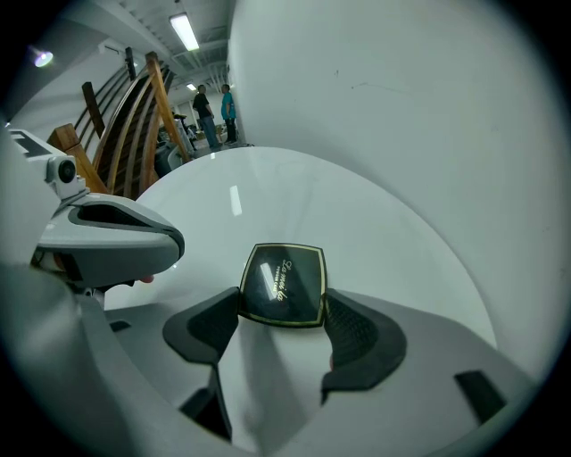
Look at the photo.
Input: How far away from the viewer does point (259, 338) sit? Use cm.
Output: Somewhere near 10.3 cm.
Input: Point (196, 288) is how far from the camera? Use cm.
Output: I'd estimate 13.7 cm.
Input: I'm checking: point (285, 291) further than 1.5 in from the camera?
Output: yep
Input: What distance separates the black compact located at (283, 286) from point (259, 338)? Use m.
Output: Looks like 0.065 m.
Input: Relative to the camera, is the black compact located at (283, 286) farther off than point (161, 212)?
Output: nope
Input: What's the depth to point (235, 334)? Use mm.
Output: I'd say 106 mm.
